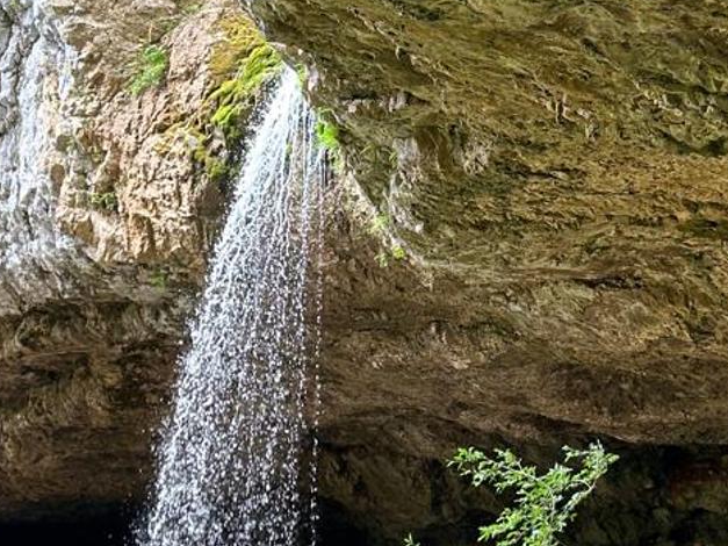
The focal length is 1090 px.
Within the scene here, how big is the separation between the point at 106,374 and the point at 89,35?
15.7ft

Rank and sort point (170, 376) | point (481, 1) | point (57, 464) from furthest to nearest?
point (57, 464) > point (170, 376) > point (481, 1)

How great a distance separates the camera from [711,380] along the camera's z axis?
32.9ft

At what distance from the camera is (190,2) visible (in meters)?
9.48

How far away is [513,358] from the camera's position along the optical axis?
10.3 meters

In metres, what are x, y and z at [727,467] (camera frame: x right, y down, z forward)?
(4.19, 2.24, 12.34)

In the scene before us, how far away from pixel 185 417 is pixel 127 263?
8.64 ft

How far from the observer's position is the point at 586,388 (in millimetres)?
10905

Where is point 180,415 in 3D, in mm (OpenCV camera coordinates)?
(-1979, 1541, 11785)

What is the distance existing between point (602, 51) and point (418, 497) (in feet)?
36.2

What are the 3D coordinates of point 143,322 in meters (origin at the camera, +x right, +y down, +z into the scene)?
(-2.26, 0.51, 11.24)

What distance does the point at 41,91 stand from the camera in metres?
10.2

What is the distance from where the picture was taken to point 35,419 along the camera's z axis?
1397cm

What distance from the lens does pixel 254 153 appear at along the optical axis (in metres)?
8.56

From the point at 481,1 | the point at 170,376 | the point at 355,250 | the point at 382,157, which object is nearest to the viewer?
the point at 481,1

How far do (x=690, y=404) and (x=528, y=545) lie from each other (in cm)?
641

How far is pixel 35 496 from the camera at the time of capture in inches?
654

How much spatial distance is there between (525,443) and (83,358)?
5285 millimetres

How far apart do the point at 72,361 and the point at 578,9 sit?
33.3 feet

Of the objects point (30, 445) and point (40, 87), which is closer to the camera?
point (40, 87)

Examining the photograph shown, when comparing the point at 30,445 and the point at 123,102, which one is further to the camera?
the point at 30,445

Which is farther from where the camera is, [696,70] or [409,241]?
[409,241]

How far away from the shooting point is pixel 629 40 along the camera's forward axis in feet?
13.8
